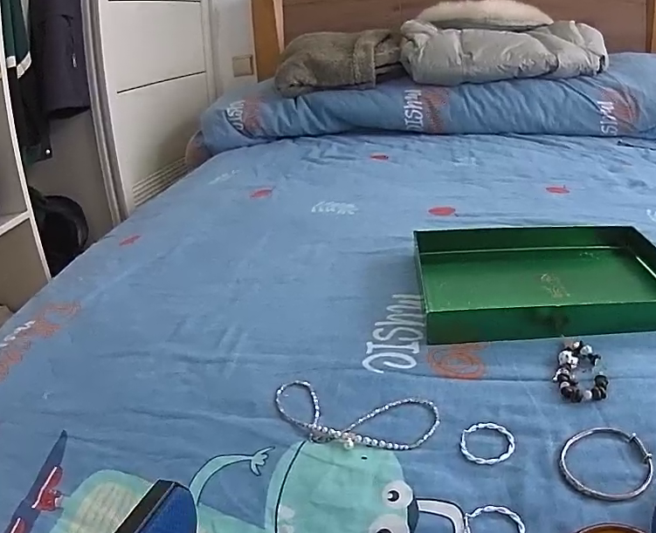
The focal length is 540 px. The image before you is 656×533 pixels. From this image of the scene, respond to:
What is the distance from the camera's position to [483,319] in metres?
0.477

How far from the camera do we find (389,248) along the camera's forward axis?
723 millimetres

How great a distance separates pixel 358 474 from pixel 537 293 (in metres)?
0.311

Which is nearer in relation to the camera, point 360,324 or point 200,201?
point 360,324

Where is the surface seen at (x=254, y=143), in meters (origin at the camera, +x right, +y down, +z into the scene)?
(-0.222, -0.362, 1.551)

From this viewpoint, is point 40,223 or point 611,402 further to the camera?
point 40,223

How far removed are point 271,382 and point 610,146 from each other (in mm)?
1196

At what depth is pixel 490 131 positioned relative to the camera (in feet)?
4.593

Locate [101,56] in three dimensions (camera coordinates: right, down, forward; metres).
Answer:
(-0.693, -0.633, 1.427)

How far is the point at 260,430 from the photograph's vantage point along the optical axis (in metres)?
0.421

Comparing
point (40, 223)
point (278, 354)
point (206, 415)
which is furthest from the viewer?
point (40, 223)

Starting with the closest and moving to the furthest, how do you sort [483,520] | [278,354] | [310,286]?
[483,520], [278,354], [310,286]

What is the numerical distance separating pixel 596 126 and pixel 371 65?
2.145 feet

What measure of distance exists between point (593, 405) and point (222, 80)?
6.743ft

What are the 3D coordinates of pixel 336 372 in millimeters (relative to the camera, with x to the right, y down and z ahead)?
(7, 94, 475)

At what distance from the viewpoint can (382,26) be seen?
72.07 inches

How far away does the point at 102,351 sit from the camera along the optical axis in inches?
22.88

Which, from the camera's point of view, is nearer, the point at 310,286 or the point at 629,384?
the point at 629,384

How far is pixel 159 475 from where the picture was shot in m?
0.390

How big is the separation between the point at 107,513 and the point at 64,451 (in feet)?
0.341

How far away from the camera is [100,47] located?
141.7 cm

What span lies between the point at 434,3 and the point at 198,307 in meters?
1.581

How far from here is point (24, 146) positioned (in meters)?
1.291
